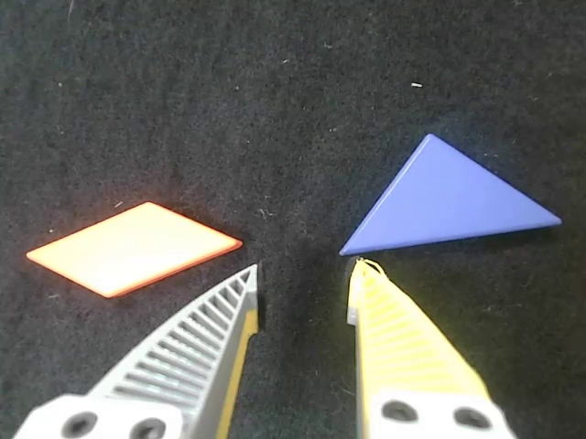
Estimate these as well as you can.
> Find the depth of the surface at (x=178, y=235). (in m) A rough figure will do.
0.15 m
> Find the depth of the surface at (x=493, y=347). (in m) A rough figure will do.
0.13 m
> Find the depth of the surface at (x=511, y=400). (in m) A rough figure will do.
0.13 m
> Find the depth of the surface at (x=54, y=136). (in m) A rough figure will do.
0.17 m
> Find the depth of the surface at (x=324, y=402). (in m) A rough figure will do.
0.14 m
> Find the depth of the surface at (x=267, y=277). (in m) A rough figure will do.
0.15 m
